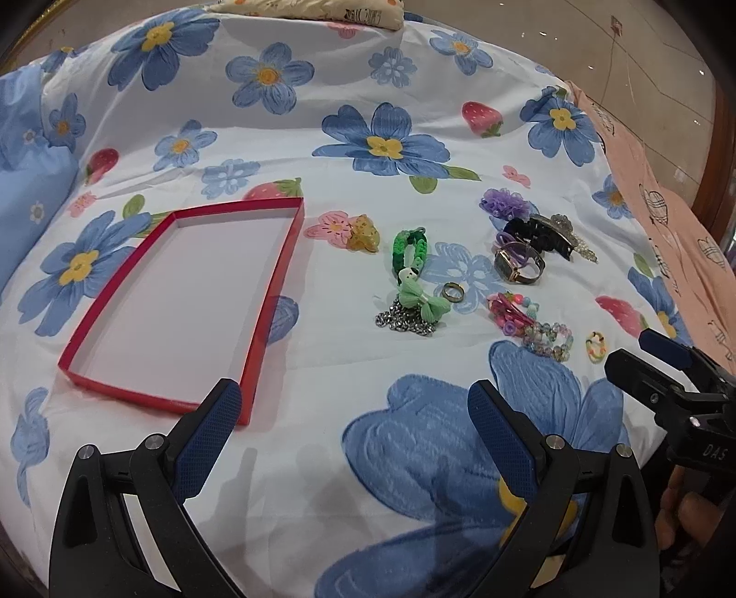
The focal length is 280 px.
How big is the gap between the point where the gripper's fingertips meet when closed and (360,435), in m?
0.040

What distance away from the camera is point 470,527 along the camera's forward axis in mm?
110

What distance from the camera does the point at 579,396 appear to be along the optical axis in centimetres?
16.4

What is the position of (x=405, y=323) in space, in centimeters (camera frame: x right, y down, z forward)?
(4.1, 1.7, 23.1)

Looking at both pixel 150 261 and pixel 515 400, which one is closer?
pixel 515 400

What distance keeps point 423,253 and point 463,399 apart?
0.165 metres

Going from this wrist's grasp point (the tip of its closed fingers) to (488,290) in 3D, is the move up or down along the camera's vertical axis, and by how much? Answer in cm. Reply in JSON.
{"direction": "up", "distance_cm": 4.8}

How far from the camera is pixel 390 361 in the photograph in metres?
0.202

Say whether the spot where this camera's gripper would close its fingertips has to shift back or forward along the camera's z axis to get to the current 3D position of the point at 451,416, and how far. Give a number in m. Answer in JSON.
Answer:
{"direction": "forward", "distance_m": 0.022}

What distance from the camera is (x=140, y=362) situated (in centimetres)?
19.2

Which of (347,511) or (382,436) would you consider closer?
(347,511)

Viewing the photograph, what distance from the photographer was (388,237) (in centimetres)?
32.3

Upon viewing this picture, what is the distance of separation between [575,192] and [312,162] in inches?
23.94

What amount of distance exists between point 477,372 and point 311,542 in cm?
15.5

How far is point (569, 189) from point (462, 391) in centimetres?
64.8

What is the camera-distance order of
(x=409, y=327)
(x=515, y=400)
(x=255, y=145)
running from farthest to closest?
1. (x=255, y=145)
2. (x=409, y=327)
3. (x=515, y=400)

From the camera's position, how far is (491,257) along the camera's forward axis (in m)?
0.309

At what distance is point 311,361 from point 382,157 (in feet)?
1.440

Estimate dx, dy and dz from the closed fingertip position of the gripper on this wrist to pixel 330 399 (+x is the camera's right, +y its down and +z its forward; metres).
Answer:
(-0.015, 0.029, 0.047)

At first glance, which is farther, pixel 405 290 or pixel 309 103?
pixel 309 103

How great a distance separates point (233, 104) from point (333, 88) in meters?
0.210

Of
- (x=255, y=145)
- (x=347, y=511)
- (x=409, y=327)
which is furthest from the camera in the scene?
(x=255, y=145)

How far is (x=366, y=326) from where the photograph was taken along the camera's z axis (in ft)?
0.753

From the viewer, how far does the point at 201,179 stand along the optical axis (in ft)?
1.395

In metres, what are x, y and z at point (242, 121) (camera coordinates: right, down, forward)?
(-0.228, -0.370, 0.460)

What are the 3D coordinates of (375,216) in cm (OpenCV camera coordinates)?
(2.7, -11.0, 35.1)

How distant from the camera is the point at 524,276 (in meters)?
0.289
